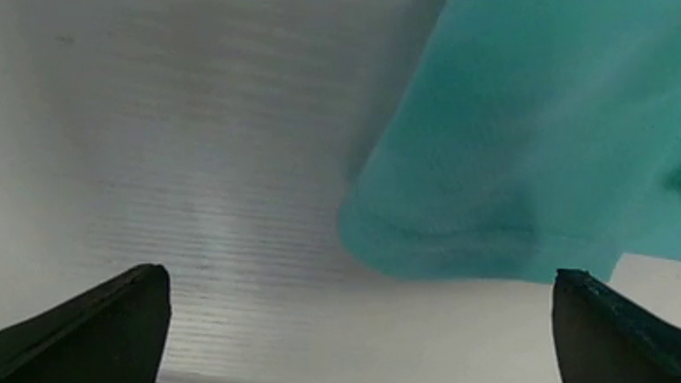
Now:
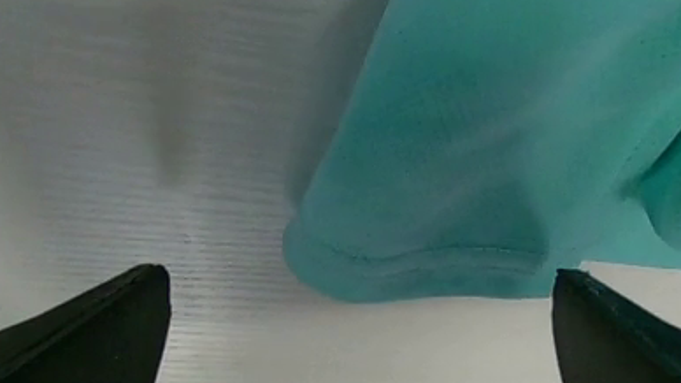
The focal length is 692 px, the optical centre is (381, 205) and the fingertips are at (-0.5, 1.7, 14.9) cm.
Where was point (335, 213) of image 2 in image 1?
[390, 192]
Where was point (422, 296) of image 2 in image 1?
[471, 276]
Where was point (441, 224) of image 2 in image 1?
[492, 204]
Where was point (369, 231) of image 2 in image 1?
[421, 210]
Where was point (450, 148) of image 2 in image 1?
[504, 130]
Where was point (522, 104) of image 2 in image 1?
[570, 90]
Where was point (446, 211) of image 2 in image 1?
[496, 194]
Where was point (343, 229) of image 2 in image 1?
[396, 207]
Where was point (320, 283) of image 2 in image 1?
[371, 259]
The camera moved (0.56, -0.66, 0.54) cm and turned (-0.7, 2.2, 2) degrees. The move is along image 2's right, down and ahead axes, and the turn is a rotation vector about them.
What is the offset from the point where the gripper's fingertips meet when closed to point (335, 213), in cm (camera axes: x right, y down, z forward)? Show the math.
Match in image 1: (390, 192)
Lens distortion: small
Corrected for the turn = (390, 192) rotated by (0.7, -2.2, -2) degrees = (363, 184)
Shift in y = 184 - 213 = -29 px
Pixels from centre = 184 - 205 = -21 px
Depth = (focal length · move down - pixels from centre · move ahead) / shift = (692 · (-0.66) - (-21) · 0.54) / (-29) = (-456.72 - (-11.34)) / (-29) = -445.38 / (-29) = 15.4 cm
Right of the camera = (x - centre x) · depth / focal length = (335 - 381) · 15.4 / 692 = -1.0 cm
Down from the camera = (y - centre y) · depth / focal length = (213 - 205) · 15.4 / 692 = 0.2 cm
From the fingertips = (right, down, depth) - fingertips = (-1.0, 0.2, 15.4) - (-0.5, 1.7, 14.9) = (-0.5, -1.5, 0.5) cm
Between the fingers? maybe
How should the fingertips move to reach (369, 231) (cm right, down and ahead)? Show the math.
Match in image 1: (421, 210)
Lens distortion: small
Corrected for the turn = (421, 210) rotated by (0.7, -2.2, -2) degrees = (394, 201)
Shift in y = 201 - 231 = -30 px
Pixels from centre = 201 - 205 = -4 px
Depth = (focal length · move down - pixels from centre · move ahead) / shift = (692 · (-0.66) - (-4) · 0.54) / (-30) = (-456.72 - (-2.16)) / (-30) = -454.56 / (-30) = 15.2 cm
Right of the camera = (x - centre x) · depth / focal length = (369 - 381) · 15.2 / 692 = -0.3 cm
Down from the camera = (y - centre y) · depth / focal length = (231 - 205) · 15.2 / 692 = 0.6 cm
From the fingertips = (right, down, depth) - fingertips = (-0.3, 0.6, 15.2) - (-0.5, 1.7, 14.9) = (0.2, -1.1, 0.3) cm
Between the fingers? maybe
